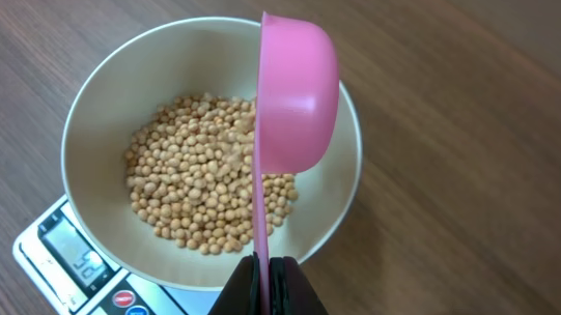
Pixel 544,206 is how far from pixel 371,164? [cm] Format: JSON
Answer:
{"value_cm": 16.3}
Now find how far pixel 44,154 is from pixel 436,291. [cm] Format: JSON
Answer:
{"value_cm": 34.2}
how far is it pixel 431,268 to pixel 426,4
[cm] Format: JSON
Answer:
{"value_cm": 29.2}
Is it pixel 544,206 or pixel 19,276 that's closer to the camera? Format: JSON
Answer:
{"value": "pixel 19,276"}
Is the distance from the camera to pixel 426,4 greater than the distance to pixel 44,154? Format: JSON
Answer:
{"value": true}
Find the depth of pixel 371,164. [cm] Format: JSON
Answer:
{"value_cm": 30.7}
the depth at pixel 431,268? [cm] Format: JSON
Answer:
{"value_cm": 28.0}
